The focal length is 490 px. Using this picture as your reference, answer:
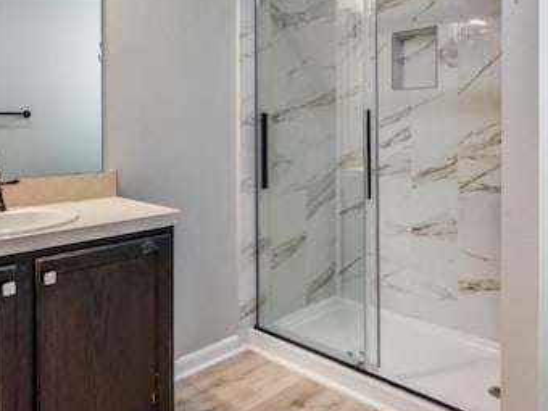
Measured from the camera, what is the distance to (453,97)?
2487 mm

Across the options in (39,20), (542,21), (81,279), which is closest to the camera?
(542,21)

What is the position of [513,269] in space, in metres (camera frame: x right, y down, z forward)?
(0.77, 0.20, 1.53)

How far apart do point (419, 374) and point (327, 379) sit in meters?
0.43

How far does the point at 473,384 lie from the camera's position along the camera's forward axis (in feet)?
7.47

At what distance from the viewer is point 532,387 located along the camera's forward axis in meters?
1.53

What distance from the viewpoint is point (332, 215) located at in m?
2.72

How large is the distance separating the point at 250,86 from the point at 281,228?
0.81 meters

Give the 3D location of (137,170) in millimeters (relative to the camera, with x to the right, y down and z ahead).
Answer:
(-597, -171, 2273)

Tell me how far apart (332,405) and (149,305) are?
3.11ft

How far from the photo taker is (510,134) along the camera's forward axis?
147 cm

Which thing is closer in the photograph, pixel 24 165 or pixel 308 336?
pixel 24 165

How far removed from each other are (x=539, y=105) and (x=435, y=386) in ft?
4.63

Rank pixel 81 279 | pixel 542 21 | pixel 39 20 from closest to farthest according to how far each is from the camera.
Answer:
pixel 542 21, pixel 81 279, pixel 39 20

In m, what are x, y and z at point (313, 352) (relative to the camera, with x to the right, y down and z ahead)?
(0.21, 0.70, 2.50)

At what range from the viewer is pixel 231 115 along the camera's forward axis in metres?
2.58

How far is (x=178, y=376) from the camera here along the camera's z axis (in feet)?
8.26

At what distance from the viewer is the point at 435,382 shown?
2.30 metres

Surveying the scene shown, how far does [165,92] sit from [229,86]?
1.23 feet

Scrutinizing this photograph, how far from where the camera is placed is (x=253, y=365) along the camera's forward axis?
8.60ft

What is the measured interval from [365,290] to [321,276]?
1.40 feet

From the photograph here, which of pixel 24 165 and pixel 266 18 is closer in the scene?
pixel 24 165
